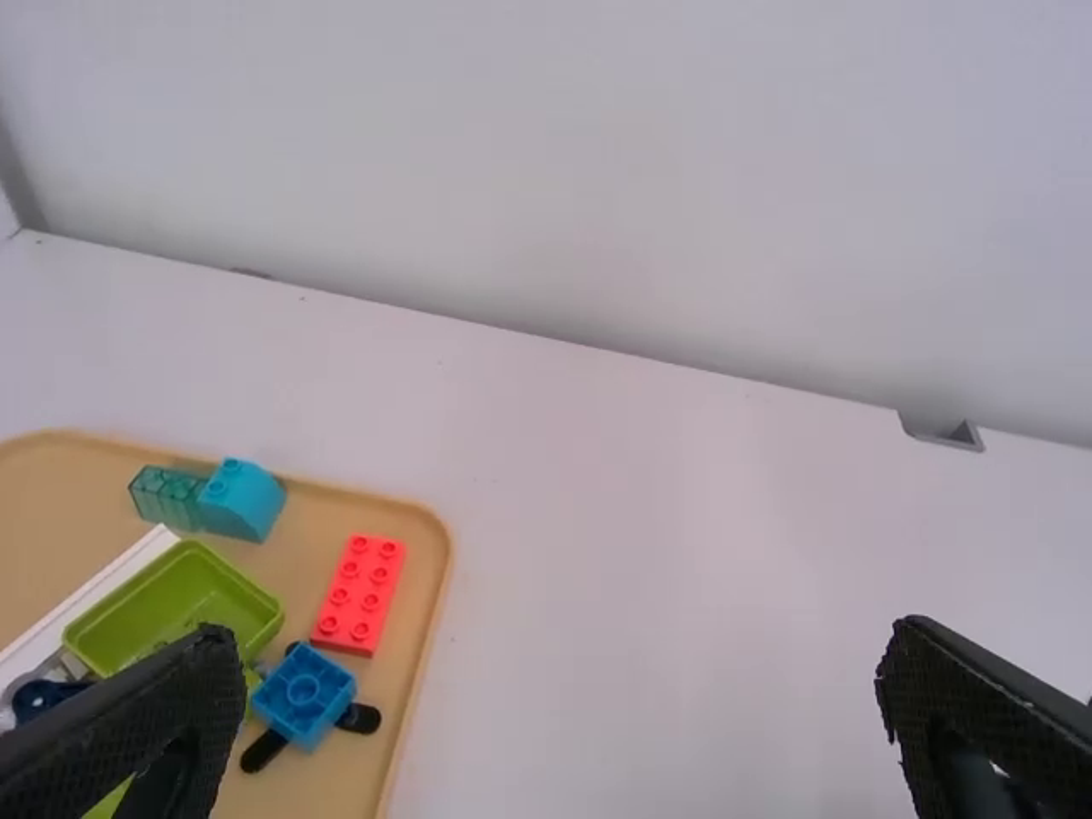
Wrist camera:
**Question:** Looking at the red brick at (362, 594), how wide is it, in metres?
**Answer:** 0.032 metres

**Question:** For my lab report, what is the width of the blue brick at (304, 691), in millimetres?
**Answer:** 38 millimetres

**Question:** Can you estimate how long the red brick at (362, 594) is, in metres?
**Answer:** 0.063 metres

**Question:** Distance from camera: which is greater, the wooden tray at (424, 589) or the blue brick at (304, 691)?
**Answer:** the wooden tray

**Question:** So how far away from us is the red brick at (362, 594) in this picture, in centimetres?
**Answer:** 34.4 centimetres

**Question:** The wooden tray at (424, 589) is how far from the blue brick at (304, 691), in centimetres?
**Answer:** 8.5 centimetres

